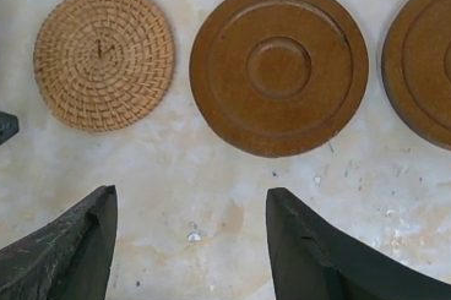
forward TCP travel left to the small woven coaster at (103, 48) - 16.6cm
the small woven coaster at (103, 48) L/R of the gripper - Left
